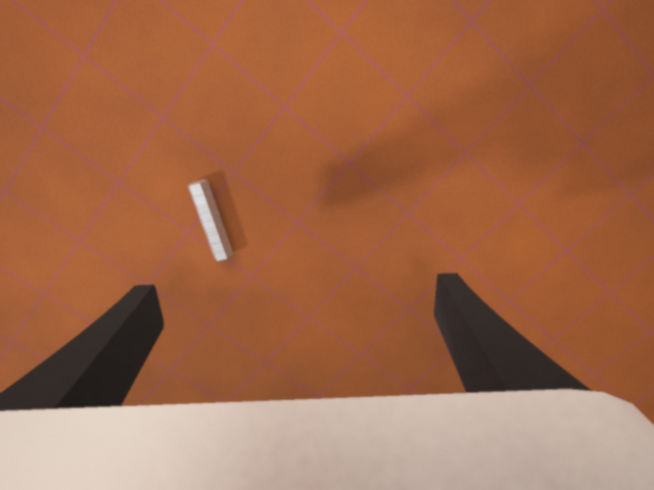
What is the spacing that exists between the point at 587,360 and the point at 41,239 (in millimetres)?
266

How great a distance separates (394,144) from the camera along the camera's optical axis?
6.49 inches

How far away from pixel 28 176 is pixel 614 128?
0.787 feet

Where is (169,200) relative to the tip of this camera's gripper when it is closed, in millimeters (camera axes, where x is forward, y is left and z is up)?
(40, 57, 36)

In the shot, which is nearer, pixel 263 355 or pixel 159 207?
pixel 159 207

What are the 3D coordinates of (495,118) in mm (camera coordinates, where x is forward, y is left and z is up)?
(162, -67, 50)

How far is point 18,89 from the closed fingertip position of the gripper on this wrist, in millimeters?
134

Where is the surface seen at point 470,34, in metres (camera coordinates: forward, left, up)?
(0.151, -0.053, 0.078)

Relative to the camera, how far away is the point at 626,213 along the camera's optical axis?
17.8cm

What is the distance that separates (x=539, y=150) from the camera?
0.167 metres

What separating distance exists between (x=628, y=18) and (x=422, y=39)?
7.6cm

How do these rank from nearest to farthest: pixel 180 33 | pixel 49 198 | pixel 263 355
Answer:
pixel 180 33
pixel 49 198
pixel 263 355

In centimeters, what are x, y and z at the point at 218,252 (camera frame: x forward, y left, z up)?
(17.3, 4.6, -0.3)

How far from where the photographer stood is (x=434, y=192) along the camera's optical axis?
0.567 ft

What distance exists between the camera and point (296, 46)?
0.151 metres

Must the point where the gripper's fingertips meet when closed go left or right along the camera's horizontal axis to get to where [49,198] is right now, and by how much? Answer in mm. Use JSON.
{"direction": "left", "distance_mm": 107}

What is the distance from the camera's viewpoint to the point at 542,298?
193mm

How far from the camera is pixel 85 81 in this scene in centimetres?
15.4

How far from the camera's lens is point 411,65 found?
15.4 cm

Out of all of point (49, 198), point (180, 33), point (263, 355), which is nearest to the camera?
point (180, 33)

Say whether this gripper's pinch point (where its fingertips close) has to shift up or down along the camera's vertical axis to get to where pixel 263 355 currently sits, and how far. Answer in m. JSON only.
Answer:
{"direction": "down", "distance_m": 0.037}

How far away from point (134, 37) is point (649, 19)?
0.190m

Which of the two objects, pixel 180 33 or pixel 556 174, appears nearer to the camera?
pixel 180 33

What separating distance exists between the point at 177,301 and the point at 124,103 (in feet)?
0.288

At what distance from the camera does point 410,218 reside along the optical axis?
17.7 cm

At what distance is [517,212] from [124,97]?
0.168m
